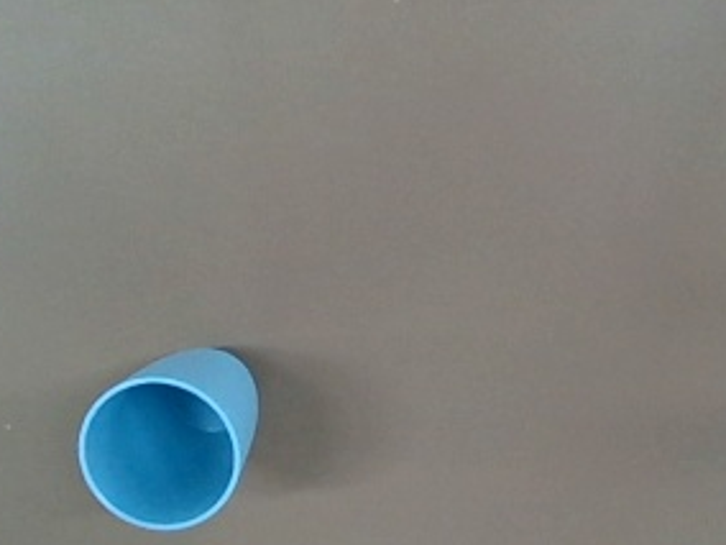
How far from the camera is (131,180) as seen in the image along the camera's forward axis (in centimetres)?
56.8

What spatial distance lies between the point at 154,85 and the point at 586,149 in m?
0.240

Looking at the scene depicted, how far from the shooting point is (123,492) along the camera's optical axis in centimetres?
49.6

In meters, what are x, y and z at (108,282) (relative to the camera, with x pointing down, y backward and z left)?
(0.006, -0.580, 0.143)

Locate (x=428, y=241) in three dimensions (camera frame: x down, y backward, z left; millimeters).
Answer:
(-17, -558, -38)

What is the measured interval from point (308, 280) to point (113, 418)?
13.1 centimetres

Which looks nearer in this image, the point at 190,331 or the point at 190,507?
the point at 190,507

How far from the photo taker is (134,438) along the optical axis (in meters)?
0.533

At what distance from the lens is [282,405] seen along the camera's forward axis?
582 millimetres

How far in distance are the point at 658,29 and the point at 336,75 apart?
0.176 m

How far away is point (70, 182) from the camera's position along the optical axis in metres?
0.572

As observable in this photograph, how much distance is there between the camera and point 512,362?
56.5 cm

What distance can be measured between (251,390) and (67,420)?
120 millimetres

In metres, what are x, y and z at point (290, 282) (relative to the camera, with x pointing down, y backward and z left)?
(0.006, -0.570, 0.040)

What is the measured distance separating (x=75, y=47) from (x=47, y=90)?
0.095 feet

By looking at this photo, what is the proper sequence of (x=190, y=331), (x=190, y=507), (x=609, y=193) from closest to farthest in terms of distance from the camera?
(x=190, y=507) < (x=609, y=193) < (x=190, y=331)

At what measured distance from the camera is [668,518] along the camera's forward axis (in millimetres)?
572

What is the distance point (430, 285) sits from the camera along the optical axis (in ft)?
1.845

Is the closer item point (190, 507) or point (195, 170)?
point (190, 507)

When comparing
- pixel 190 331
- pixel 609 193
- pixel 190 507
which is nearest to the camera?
pixel 190 507

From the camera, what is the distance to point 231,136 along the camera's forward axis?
0.559 m

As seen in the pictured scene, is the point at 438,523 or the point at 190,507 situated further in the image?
the point at 438,523

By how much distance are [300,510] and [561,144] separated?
0.263m
